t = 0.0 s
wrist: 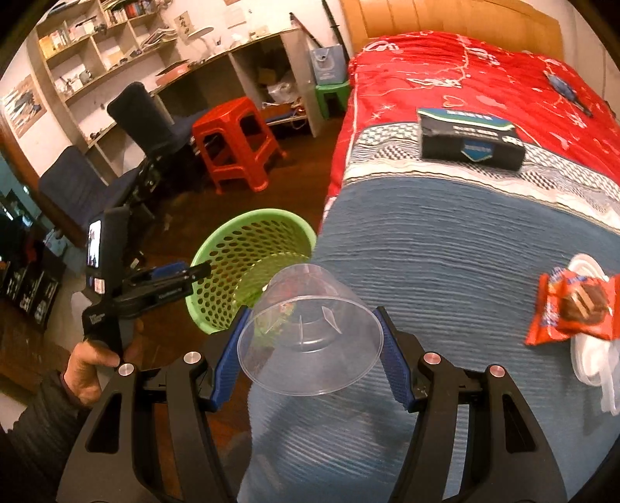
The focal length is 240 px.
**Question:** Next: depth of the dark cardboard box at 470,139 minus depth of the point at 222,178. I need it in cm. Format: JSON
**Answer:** {"answer_cm": -99.6}

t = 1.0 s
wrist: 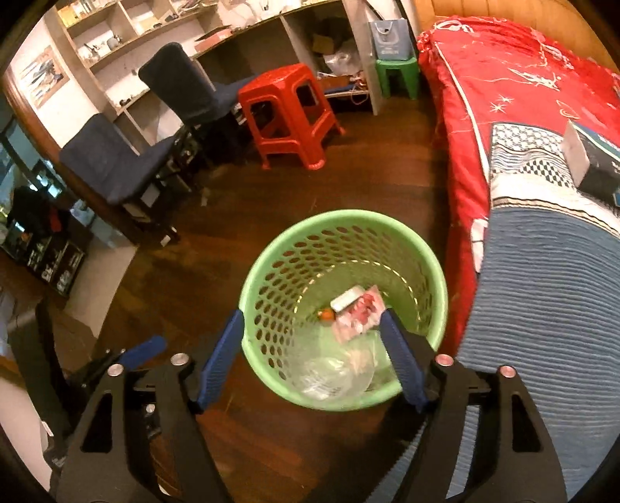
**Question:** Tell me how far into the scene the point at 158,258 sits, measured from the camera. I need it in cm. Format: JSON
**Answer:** {"answer_cm": 114.4}

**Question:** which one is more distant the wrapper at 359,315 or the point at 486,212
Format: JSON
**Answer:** {"answer": "wrapper at 359,315"}

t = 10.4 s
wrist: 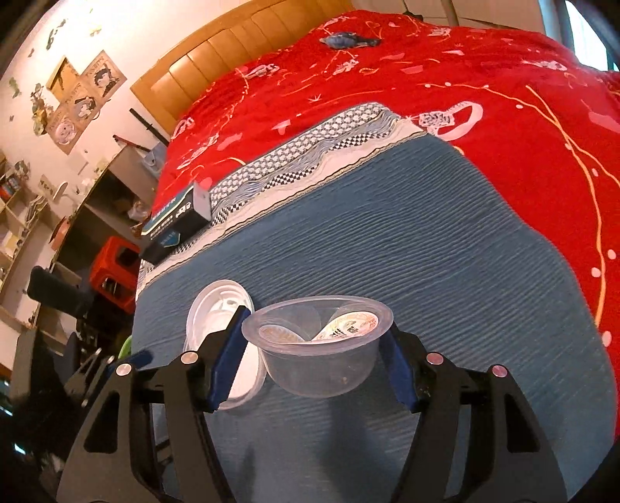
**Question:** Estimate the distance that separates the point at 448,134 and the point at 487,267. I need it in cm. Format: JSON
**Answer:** {"answer_cm": 21.2}

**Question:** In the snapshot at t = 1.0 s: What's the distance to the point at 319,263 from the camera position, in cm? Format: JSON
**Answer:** {"answer_cm": 42.0}

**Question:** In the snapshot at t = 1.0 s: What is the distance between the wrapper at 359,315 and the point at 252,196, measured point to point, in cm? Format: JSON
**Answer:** {"answer_cm": 85.7}

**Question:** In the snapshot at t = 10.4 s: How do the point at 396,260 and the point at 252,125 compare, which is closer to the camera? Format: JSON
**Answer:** {"answer": "point at 396,260"}

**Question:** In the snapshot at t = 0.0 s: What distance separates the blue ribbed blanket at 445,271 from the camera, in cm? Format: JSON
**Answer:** {"answer_cm": 19.3}

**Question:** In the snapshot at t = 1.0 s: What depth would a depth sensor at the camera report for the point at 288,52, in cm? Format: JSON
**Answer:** {"answer_cm": 134.0}

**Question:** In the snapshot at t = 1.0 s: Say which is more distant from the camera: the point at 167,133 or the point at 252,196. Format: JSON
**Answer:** {"answer": "point at 167,133"}

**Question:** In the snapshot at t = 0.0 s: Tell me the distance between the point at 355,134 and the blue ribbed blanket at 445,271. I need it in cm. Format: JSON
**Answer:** {"answer_cm": 36.9}

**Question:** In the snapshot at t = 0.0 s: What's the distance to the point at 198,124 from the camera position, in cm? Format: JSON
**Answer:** {"answer_cm": 100.6}

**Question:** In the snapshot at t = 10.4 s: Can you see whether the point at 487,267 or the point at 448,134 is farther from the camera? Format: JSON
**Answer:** {"answer": "point at 448,134"}

